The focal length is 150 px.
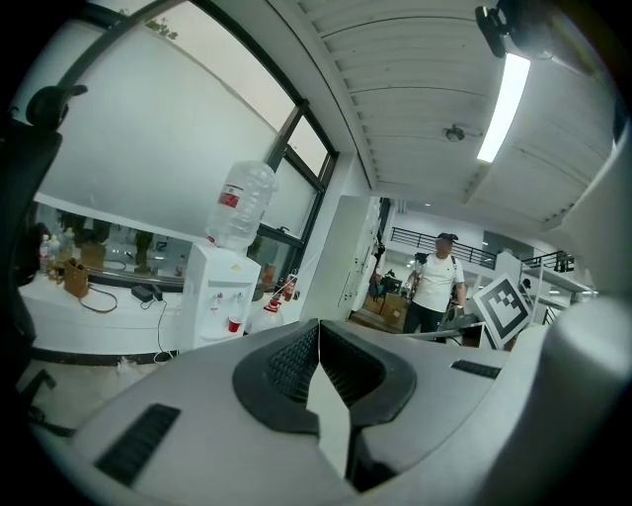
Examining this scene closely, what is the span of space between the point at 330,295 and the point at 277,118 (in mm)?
2072

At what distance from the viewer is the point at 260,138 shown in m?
1.151

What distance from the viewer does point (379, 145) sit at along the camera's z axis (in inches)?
79.61

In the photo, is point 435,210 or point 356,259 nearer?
point 356,259

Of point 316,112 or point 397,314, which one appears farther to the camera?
point 397,314

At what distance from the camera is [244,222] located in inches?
26.52

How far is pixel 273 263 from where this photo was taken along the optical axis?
1.903m

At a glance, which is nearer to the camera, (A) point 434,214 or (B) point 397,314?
(B) point 397,314

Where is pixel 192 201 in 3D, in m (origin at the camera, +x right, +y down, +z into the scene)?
(-0.917, -0.370, 0.875)

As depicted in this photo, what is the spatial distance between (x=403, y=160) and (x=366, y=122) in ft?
3.052

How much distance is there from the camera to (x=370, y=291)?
2.853 meters

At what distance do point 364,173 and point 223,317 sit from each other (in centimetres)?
297.7

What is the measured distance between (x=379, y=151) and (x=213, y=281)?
2847 millimetres

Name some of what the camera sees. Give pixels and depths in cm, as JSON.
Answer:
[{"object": "red cup", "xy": [233, 323], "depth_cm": 68.9}]

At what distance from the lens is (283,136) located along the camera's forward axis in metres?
1.263

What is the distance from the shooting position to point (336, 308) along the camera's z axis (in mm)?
1686

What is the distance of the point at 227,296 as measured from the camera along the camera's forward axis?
682 mm

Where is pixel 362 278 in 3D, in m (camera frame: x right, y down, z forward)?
(0.730, 0.428, 2.301)
